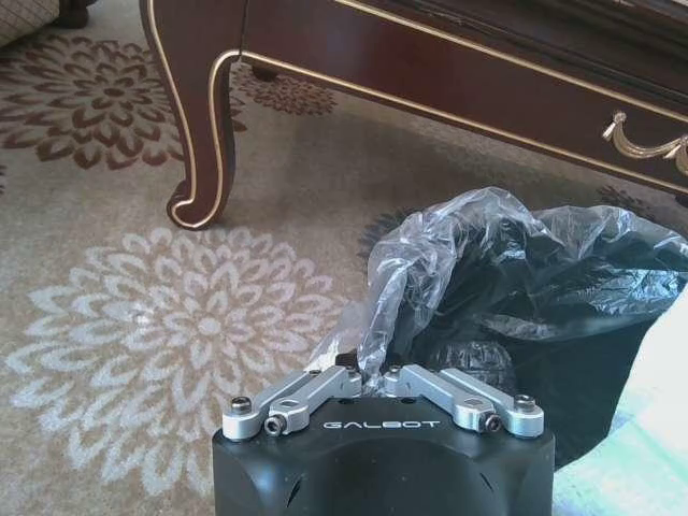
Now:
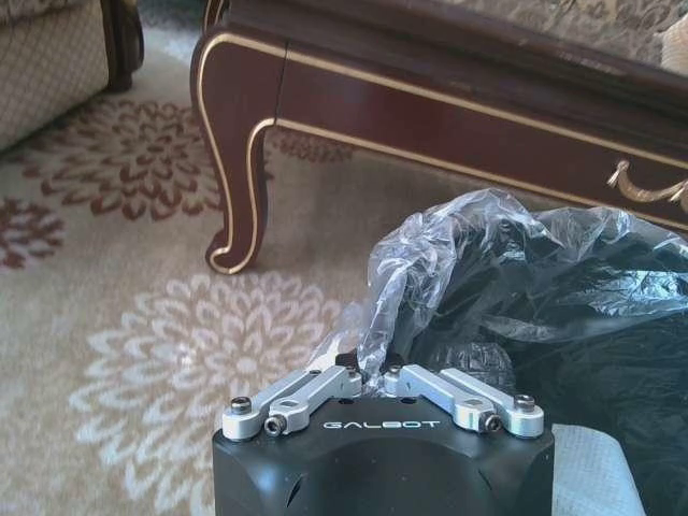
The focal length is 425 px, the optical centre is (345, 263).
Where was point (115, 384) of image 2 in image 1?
[60, 344]
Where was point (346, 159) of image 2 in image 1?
[325, 113]
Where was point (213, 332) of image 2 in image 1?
[173, 290]
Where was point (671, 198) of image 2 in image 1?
[666, 155]
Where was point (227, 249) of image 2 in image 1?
[190, 202]
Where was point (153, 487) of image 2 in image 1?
[100, 455]
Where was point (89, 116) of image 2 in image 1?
[38, 52]
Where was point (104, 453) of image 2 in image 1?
[45, 418]
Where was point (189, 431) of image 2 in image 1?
[143, 395]
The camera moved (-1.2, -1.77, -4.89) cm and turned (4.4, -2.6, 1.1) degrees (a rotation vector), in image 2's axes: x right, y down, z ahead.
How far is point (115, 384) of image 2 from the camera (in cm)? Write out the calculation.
Match in image 1: (60, 344)
Lens distortion: small
Without the rotation = (60, 344) rotated by (-4.4, 2.6, -1.1) degrees = (84, 381)
Shift in x = 84 - 115 = -31 px
Pixels from centre = 84 - 345 = -261 px
Depth = (focal length * move right - pixels from centre * move ahead) / shift = (425 * (-1.2) - (-261) * (-4.89)) / (-31) = (-510 - 1276.29) / (-31) = -1786.29 / (-31) = 57.6 cm
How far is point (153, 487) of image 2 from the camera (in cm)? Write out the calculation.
Match in image 1: (100, 455)
Lens distortion: small
Without the rotation = (100, 455) rotated by (-4.4, 2.6, -1.1) degrees = (120, 495)
Shift in x = 120 - 153 = -33 px
Pixels from centre = 120 - 345 = -225 px
Depth = (focal length * move right - pixels from centre * move ahead) / shift = (425 * (-1.2) - (-225) * (-4.89)) / (-33) = (-510 - 1100.25) / (-33) = -1610.25 / (-33) = 48.8 cm
